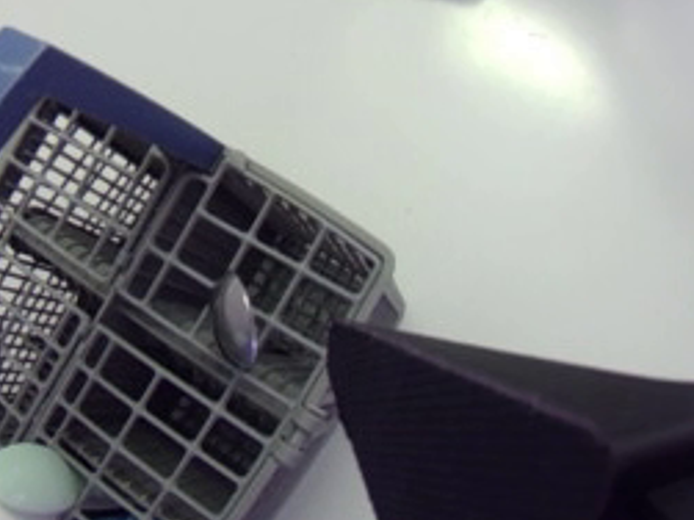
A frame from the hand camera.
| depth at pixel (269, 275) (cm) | 18.7 |
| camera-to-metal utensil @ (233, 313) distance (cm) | 16.9 |
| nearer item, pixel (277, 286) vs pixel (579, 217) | pixel (277, 286) |
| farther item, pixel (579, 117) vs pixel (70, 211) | pixel (579, 117) |
